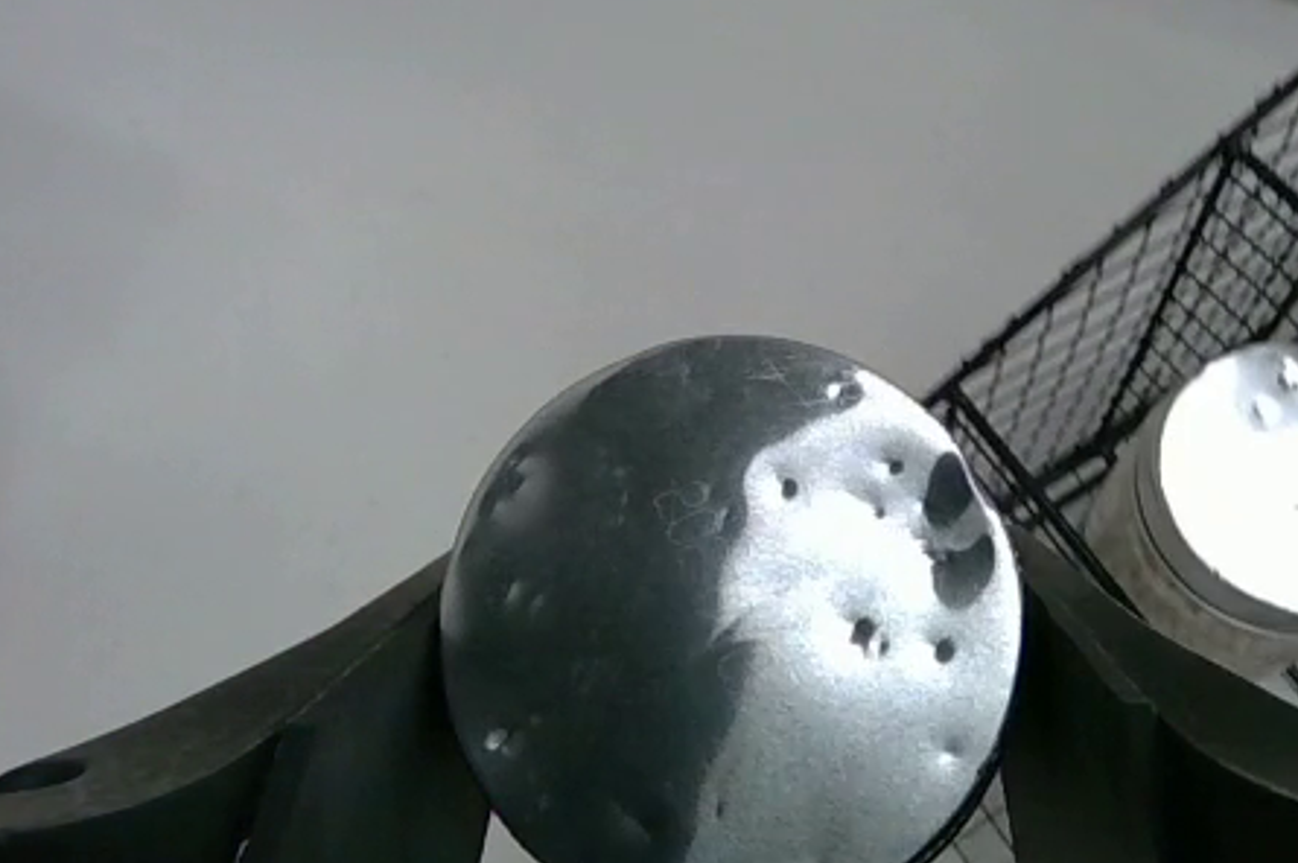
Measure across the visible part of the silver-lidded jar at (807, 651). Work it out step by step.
Physical size: about 5.6 cm
Endpoints: (454, 554), (1007, 707)
Size in the image = sqrt((1007 - 454)^2 + (707 - 554)^2) = 574 px
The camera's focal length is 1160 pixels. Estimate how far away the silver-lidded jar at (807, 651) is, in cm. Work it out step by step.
Depth = focal length * physical size / size in the image = 1160 * 5.6 / 574 = 11.3 cm
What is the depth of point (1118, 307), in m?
0.46
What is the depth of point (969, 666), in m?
0.11
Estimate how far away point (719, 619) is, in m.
0.11
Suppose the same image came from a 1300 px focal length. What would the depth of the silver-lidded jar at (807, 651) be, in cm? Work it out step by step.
Depth = focal length * physical size / size in the image = 1300 * 5.6 / 574 = 12.7 cm
